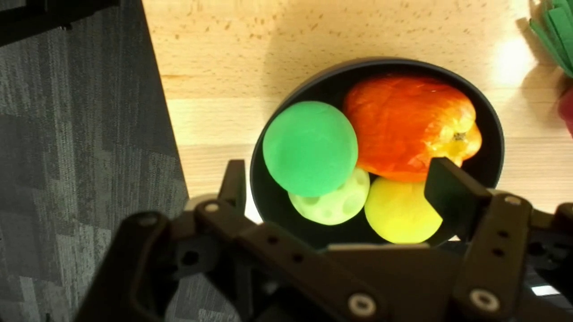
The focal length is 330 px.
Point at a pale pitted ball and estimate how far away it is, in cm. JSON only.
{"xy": [335, 203], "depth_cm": 23.1}
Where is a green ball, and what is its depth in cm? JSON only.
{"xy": [310, 145], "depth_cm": 18.7}
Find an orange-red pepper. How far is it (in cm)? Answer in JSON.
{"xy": [403, 127], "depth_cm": 18.9}
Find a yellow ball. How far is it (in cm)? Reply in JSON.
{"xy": [398, 212], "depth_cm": 23.6}
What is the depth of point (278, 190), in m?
0.261
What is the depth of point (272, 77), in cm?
25.4
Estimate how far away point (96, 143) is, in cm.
130.0
